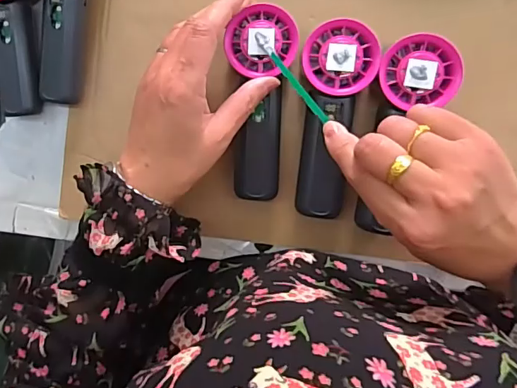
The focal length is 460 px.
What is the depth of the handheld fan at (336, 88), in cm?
37.3
